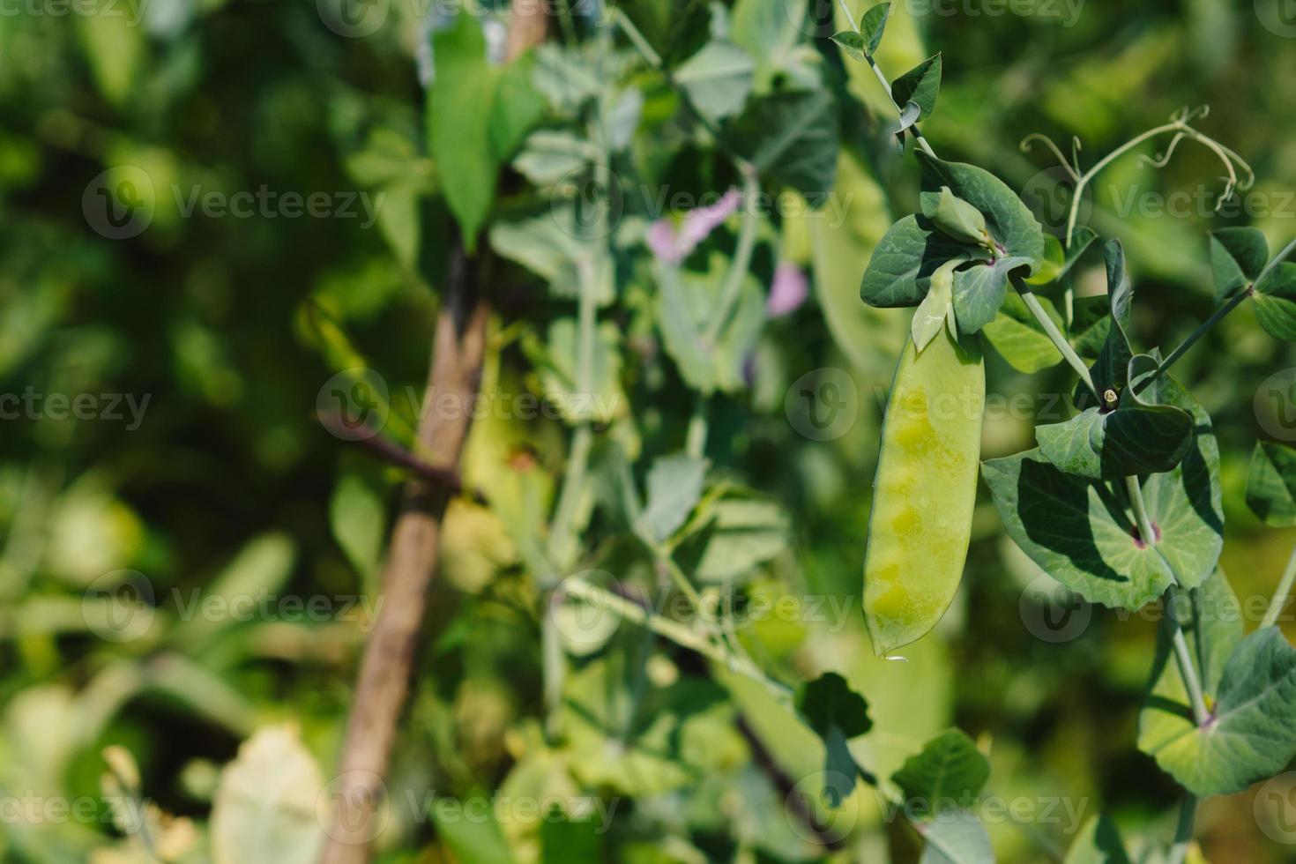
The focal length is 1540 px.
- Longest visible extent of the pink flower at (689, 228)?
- I'd say 29 millimeters.
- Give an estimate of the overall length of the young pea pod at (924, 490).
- Estimated 66 millimeters.
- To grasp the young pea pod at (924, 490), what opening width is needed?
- I'd estimate 20 millimeters.
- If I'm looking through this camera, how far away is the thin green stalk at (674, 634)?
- It's about 396 millimeters away.
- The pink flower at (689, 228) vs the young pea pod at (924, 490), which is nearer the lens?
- The young pea pod, it seems.
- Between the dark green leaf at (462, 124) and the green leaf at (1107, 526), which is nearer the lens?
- The green leaf, I think.
